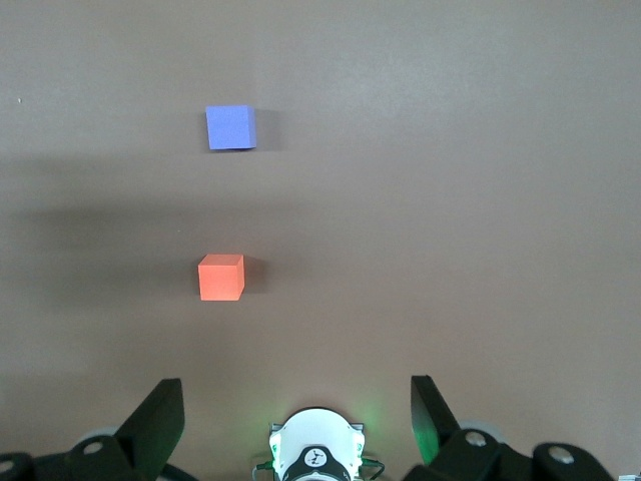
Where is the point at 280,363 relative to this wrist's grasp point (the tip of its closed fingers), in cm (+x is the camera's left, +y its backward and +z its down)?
(6.8, -56.5, 16.8)

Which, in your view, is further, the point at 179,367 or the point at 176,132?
the point at 179,367

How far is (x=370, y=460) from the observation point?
778 mm

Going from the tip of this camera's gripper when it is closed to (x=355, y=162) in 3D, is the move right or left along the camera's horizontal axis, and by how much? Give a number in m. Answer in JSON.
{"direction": "right", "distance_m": 0.062}

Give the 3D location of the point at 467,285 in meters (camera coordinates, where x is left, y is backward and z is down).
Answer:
(-0.255, -0.685, 0.076)

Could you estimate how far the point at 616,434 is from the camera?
771 mm

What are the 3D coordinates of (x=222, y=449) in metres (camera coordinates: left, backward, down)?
(0.204, -0.782, 0.422)

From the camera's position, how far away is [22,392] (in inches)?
29.36

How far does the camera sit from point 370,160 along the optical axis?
0.626 metres

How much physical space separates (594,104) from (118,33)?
2.422 ft

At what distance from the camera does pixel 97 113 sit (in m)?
0.607

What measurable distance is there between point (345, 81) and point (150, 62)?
0.977 ft

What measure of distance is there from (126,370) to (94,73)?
1.718 ft

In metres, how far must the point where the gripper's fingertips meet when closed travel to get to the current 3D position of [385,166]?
0.512

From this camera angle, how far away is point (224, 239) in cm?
66.3

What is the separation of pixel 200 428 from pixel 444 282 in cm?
55.5

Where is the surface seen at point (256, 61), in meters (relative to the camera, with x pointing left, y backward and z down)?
(0.101, -0.586, -0.274)

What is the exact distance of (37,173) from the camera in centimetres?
63.2

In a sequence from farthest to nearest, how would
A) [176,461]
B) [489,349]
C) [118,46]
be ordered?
[176,461]
[489,349]
[118,46]

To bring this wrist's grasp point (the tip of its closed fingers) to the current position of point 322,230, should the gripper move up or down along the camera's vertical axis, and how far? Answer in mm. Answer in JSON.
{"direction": "up", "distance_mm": 79}

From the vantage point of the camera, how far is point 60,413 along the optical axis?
759mm

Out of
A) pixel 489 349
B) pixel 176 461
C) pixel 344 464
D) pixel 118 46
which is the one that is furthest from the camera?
pixel 176 461

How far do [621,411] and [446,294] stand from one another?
44.4 cm

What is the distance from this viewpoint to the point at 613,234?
2.160 feet

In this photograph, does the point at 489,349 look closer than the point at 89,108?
No

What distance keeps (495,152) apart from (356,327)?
38.0 centimetres

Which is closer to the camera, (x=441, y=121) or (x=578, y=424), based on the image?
(x=441, y=121)
